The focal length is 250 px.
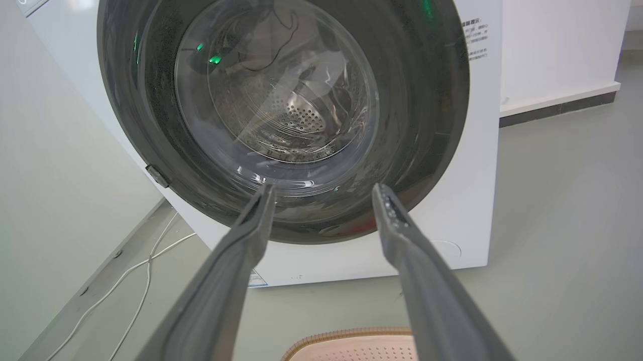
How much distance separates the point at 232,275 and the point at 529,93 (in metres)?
1.188

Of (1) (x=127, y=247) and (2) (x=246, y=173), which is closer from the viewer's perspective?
(2) (x=246, y=173)

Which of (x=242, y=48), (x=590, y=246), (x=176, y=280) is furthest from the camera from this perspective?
(x=176, y=280)

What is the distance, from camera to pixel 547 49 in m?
0.781

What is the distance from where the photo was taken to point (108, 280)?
105.4 centimetres

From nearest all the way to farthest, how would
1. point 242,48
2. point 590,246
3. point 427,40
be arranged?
point 427,40, point 242,48, point 590,246

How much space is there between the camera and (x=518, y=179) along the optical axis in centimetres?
73.7

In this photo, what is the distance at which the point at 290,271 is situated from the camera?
0.631 m

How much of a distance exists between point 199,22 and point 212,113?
5.45 inches

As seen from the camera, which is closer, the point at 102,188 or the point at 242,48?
the point at 242,48

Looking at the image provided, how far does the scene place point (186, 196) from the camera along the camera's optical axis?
45.5cm

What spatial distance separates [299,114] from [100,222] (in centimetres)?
118.8

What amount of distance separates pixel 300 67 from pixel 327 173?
0.176 meters

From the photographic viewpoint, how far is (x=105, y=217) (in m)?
1.094

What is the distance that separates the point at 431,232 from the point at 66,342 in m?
1.283

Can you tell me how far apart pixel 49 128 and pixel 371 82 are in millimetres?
1278

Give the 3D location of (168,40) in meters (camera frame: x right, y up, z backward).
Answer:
(-0.199, 0.182, -0.322)

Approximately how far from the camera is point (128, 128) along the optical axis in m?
0.389

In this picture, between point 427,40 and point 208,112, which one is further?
point 208,112

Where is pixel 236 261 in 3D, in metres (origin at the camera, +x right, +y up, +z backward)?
(-0.025, -0.026, -0.075)

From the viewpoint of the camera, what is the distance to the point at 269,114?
42.5 cm

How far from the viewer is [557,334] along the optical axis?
1.365 feet

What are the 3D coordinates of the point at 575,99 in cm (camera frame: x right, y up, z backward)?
(95.0, 28.8, -85.7)
